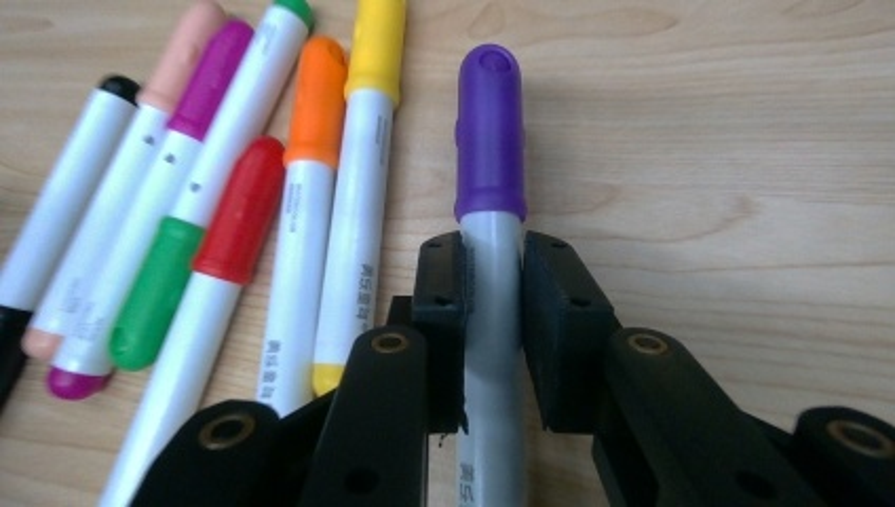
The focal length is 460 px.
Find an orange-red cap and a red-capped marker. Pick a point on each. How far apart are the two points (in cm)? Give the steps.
Orange-red cap: pixel (317, 110), depth ≈ 14.0 cm
Red-capped marker: pixel (224, 258), depth ≈ 13.4 cm
Gap across the image ≈ 5.2 cm
Depth gap = 14.0 - 13.4 = 0.6 cm
Straight-line distance = sqrt(gap across the image^2 + depth gap^2) = sqrt(5.2^2 + 0.6^2) = 5.2 cm
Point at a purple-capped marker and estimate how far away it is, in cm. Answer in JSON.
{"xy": [83, 364], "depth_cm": 13.8}
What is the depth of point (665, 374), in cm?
6.3
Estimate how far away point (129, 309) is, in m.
0.136
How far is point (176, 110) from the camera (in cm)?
15.3
